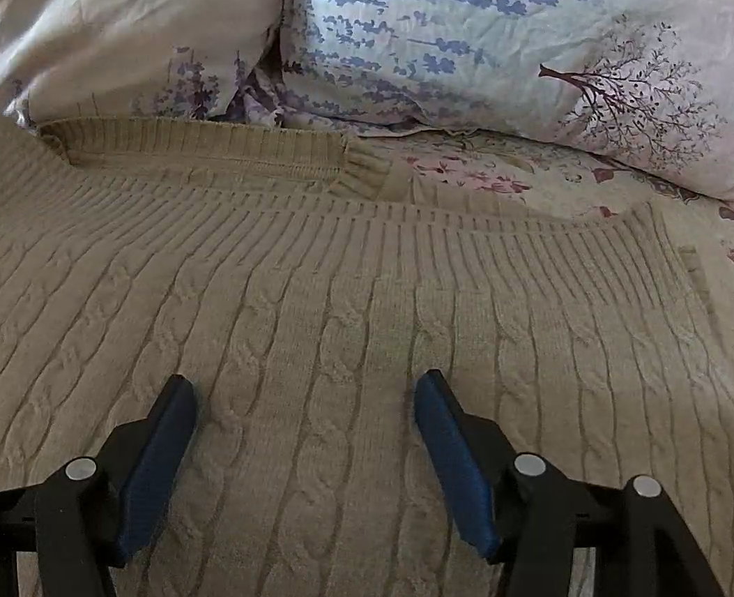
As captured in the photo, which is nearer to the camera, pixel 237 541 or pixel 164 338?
pixel 237 541

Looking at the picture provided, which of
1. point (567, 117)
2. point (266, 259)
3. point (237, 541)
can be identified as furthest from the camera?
point (567, 117)

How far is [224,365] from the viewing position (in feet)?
0.373

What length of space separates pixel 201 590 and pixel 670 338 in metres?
0.169

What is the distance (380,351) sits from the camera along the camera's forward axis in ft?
0.405

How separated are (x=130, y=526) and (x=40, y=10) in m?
0.246

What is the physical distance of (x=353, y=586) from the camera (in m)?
0.079

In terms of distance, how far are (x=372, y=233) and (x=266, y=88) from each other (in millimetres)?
125

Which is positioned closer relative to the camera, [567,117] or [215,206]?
[215,206]

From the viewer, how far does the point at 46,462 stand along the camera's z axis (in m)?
0.082

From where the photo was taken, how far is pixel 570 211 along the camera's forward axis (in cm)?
21.1

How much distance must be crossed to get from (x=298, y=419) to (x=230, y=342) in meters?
0.031

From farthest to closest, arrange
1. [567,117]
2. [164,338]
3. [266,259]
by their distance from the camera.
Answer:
[567,117] > [266,259] > [164,338]

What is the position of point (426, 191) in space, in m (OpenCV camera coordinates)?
(0.028, -0.049, 0.193)

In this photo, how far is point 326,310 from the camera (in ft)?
0.433

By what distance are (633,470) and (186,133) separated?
240 mm

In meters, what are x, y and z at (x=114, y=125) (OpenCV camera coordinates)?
(-0.134, -0.093, 0.188)

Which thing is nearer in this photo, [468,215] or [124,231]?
[124,231]

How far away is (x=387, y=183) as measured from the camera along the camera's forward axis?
7.44 inches

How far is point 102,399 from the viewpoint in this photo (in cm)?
9.8

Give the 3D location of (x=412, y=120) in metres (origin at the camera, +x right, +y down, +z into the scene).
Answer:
(0.028, -0.102, 0.232)

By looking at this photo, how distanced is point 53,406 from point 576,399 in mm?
151

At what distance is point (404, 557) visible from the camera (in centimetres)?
8.5
